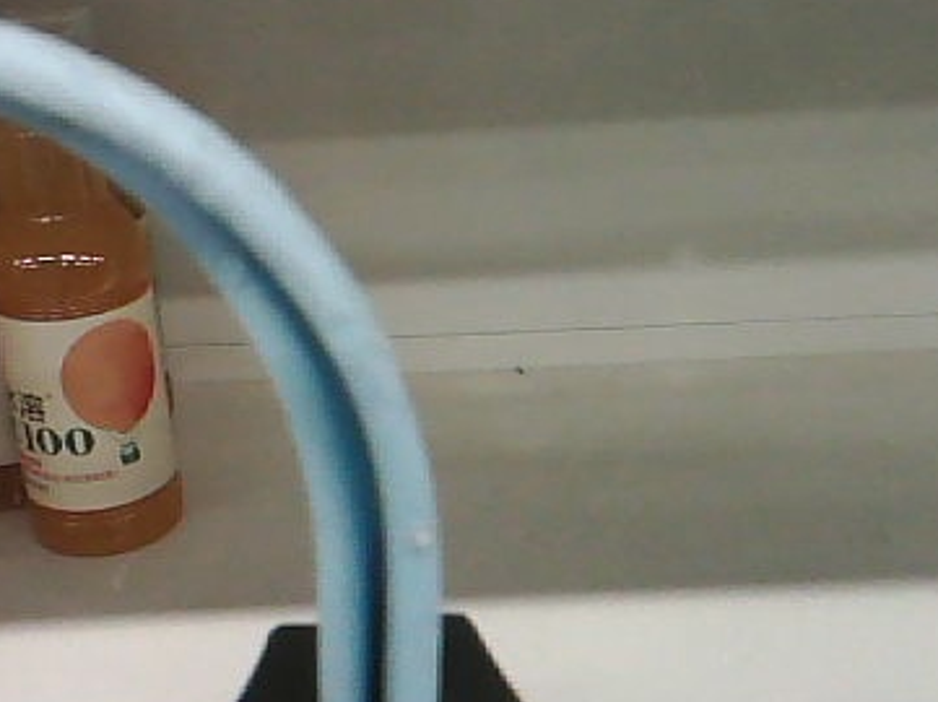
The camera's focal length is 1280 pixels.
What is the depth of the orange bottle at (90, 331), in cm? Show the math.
True size ≈ 5.8 cm
Edges: (0, 344), (157, 322)
Size in pixels = √((157 - 0)² + (344 - 322)²) = 159 px
Depth = focal length · true size / size in pixels = 1280 · 5.8 / 159 = 46.7 cm
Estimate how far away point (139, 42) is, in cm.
60.2
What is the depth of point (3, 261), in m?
0.466
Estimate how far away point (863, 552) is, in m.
0.492
